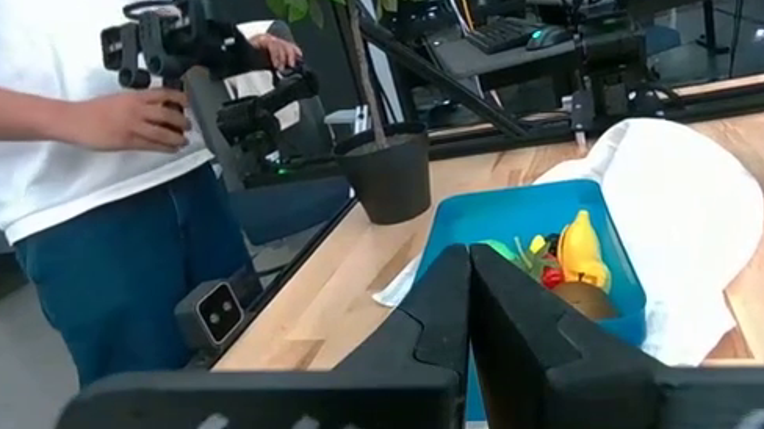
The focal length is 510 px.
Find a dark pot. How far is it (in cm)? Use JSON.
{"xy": [385, 171], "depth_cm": 58.9}
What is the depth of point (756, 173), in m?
0.514
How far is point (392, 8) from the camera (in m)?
0.561
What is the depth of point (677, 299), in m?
0.331
